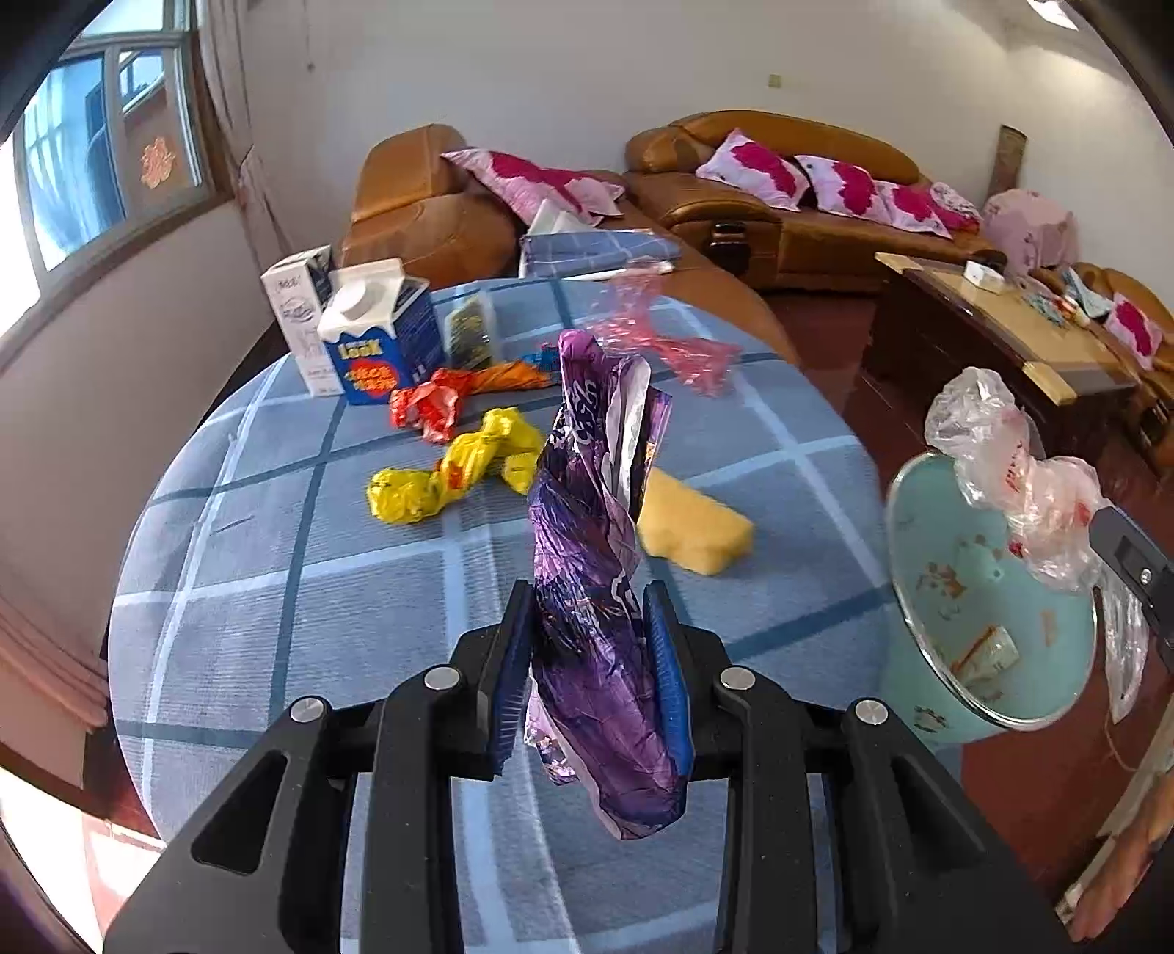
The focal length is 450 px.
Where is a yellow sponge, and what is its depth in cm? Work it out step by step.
Location: (682, 525)
Edge pixels: (672, 561), (708, 496)
Size in pixels = √((708 - 672)² + (561 - 496)²) = 74 px
True size ≈ 3.6 cm
Distance = focal length · true size / size in pixels = 450 · 3.6 / 74 = 21.9 cm
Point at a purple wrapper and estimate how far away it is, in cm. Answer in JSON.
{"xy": [593, 664], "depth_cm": 10.1}
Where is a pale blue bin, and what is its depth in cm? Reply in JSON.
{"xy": [943, 541], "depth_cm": 32.2}
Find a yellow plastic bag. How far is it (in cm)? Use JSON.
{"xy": [397, 494], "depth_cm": 23.4}
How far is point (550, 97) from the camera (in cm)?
171.0
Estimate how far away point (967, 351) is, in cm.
89.5
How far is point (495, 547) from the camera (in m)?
0.239
